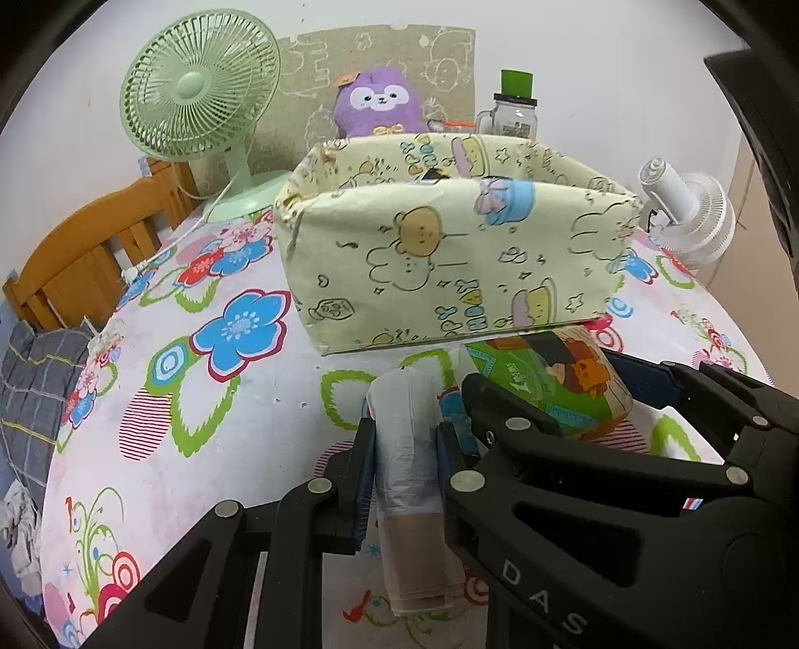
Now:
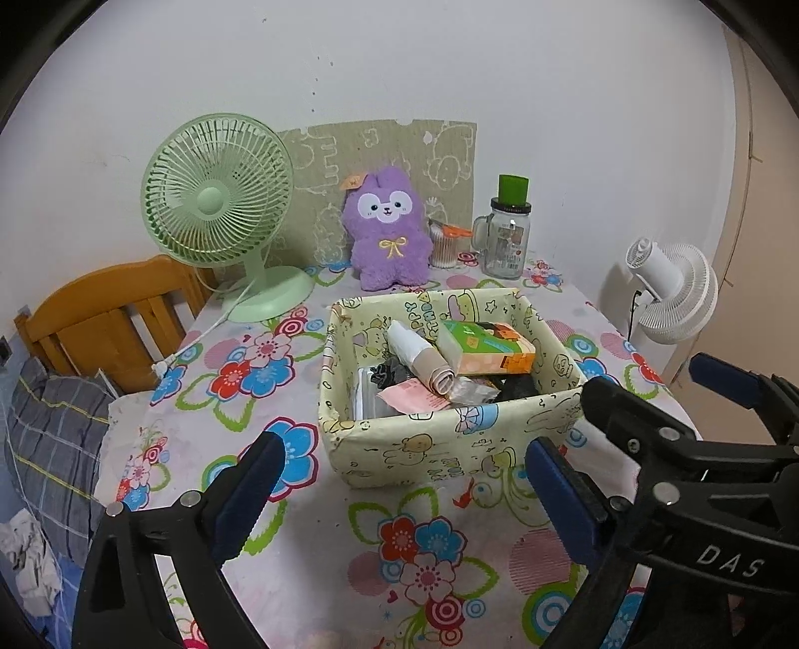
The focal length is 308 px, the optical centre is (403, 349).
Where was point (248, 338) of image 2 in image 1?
[226, 231]
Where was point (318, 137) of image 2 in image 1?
[308, 43]
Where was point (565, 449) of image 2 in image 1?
[609, 319]
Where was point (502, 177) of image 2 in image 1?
[504, 72]
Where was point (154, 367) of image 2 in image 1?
[123, 274]
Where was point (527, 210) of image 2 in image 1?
[533, 103]
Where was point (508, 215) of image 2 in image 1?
[513, 107]
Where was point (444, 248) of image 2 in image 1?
hidden
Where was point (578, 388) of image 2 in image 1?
[628, 197]
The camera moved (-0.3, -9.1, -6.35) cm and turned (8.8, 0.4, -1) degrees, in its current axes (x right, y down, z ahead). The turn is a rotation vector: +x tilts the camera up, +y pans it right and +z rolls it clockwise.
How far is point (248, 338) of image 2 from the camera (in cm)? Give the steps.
Same point in image 1: (226, 231)
Lens distortion: too large to triangulate
Depth ≈ 42.0 cm
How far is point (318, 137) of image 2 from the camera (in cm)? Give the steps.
Same point in image 1: (308, 43)
Lens distortion: too large to triangulate
Depth ≈ 44.4 cm
